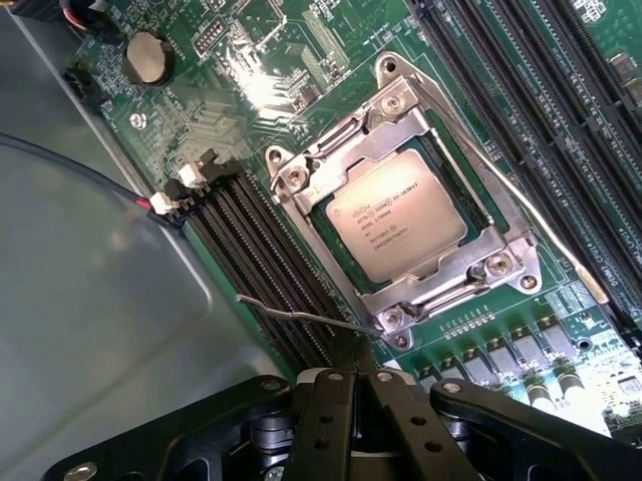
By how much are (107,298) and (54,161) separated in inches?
2.41

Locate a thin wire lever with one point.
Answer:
[301, 316]

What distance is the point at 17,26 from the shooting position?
0.577 ft

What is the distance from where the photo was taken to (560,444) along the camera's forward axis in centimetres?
7.8

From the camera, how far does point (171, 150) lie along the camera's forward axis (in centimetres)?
18.1

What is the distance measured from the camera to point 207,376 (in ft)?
0.540

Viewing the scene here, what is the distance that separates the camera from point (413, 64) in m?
0.139

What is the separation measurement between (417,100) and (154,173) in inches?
4.91

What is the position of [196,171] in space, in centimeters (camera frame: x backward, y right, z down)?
(-16.1, -5.1, -3.0)

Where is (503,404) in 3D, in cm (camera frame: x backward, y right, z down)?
(-9.6, 4.5, 3.9)

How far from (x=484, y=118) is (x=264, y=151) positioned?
86 millimetres

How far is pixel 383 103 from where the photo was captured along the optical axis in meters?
0.140

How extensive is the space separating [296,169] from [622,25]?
0.114m

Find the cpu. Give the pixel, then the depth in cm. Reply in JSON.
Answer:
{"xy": [400, 215], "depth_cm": 14.7}

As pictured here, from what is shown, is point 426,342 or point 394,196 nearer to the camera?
point 394,196

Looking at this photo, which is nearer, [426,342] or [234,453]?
[234,453]

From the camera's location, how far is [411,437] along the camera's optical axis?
80 mm

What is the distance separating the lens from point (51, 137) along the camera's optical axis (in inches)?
6.40
